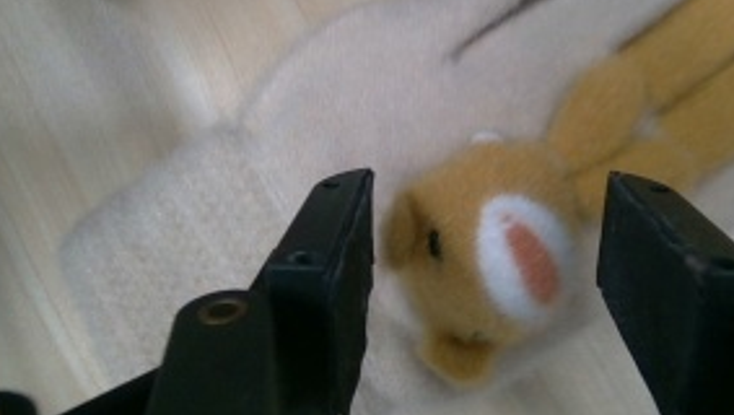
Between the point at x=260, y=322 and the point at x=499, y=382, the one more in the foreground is the point at x=260, y=322.
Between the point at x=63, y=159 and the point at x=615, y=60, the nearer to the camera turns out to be the point at x=615, y=60.
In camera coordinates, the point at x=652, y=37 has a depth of 13 cm.
